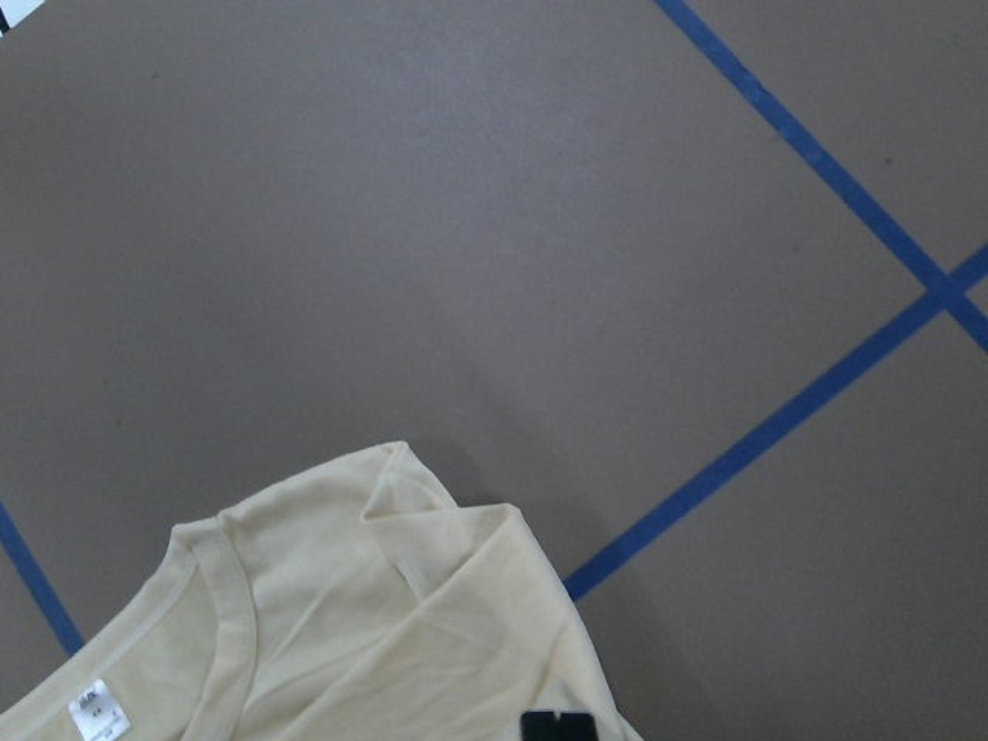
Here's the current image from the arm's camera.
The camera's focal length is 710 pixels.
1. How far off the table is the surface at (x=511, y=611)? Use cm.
2.4 cm
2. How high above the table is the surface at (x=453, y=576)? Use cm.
1.6 cm
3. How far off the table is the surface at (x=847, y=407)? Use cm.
0.0 cm
